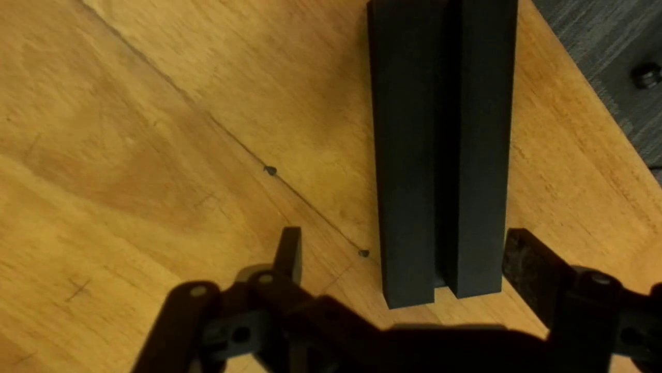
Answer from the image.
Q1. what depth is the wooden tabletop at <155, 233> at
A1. Around 7.7 in

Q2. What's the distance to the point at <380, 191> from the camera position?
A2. Around 7.6 in

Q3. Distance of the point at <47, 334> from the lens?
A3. Around 8.1 in

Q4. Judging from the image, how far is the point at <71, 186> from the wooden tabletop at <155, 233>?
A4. Around 1.7 in

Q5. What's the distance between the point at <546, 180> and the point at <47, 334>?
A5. Around 11.1 in

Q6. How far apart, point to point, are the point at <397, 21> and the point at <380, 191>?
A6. Around 3.1 in

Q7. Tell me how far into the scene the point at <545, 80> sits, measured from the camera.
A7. Around 7.4 in

